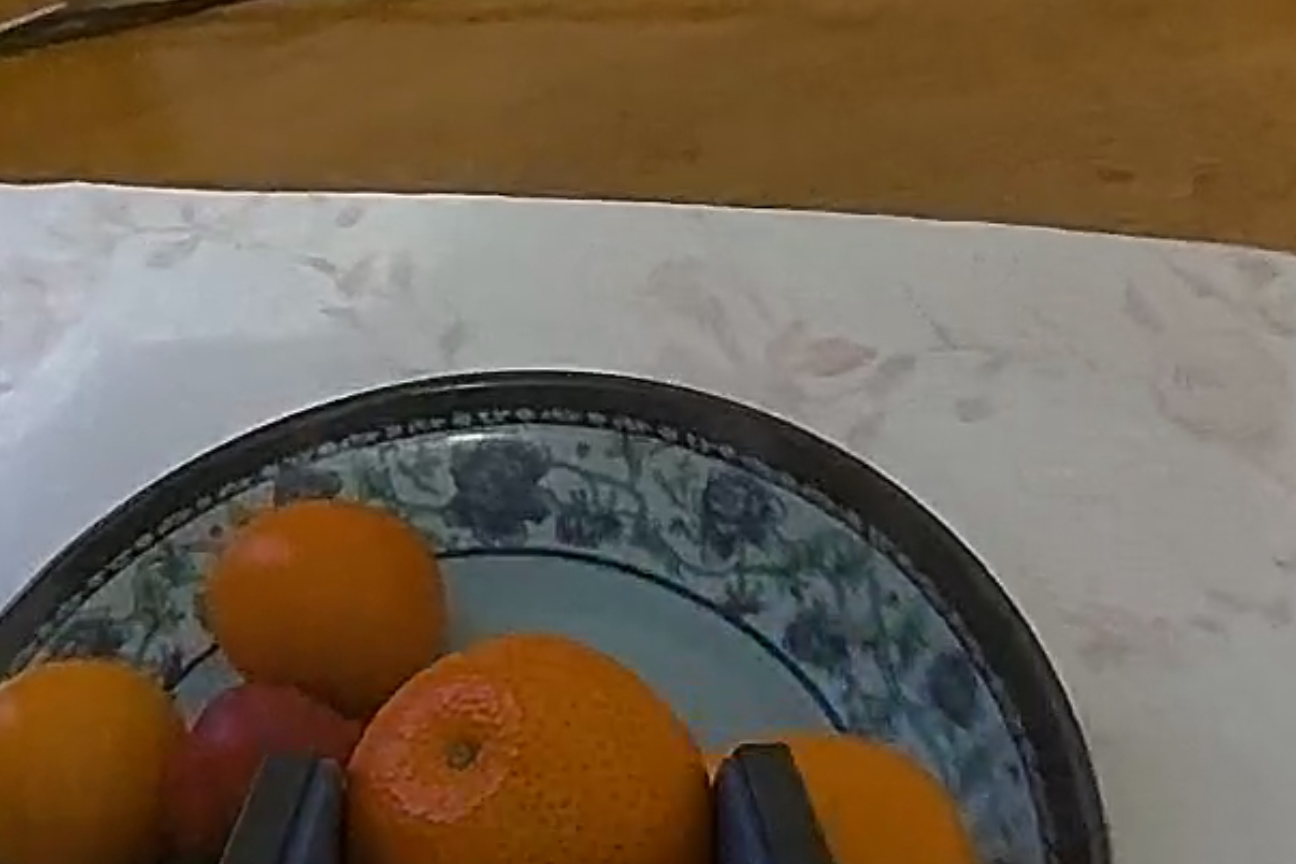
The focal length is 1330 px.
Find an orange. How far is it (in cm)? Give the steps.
Position in the image: (527, 809)
Opposite edges: (347, 822), (708, 822)
Size in pixels = 708 - 347 = 361 px
True size ~ 3.2 cm
Distance = focal length * true size / size in pixels = 1330 * 3.2 / 361 = 11.8 cm
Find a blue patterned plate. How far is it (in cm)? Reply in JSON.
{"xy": [776, 587], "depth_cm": 19.1}
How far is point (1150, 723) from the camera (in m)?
0.17
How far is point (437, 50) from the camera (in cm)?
35.4
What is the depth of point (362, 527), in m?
0.19
